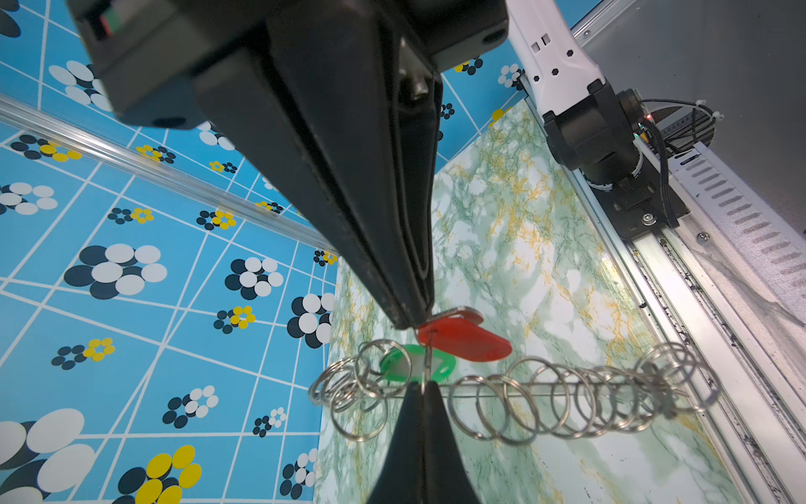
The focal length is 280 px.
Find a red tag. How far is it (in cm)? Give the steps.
Location: (454, 334)
Edge pixels: (458, 357), (471, 322)
Apparent size = √((471 − 458)² + (357 − 322)²) = 37 px
Real size ≈ 1.5 cm
Depth = focal length × real size ÷ apparent size = 280 × 1.5 ÷ 37 = 11.4 cm
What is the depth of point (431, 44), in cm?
8.9
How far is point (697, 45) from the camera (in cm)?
37.1
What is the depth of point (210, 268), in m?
0.693
